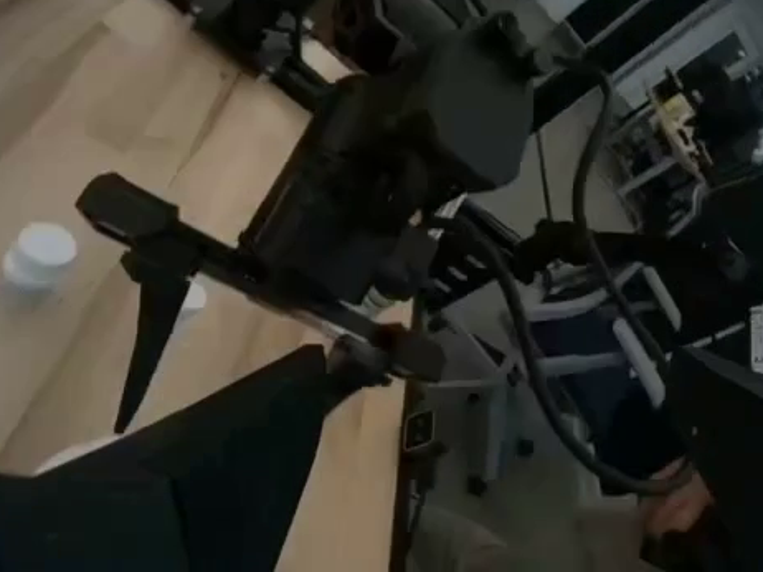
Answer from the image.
### I need to line up with the white cap seen at (42, 255). How far sideways (inches)? Answer in a sentence.
That's 11.4 in left.

### How far does the TCP still need to travel forward to reach the level of the white cap seen at (42, 255) (inches)? Tell me briefly.
Something like 9.5 in.

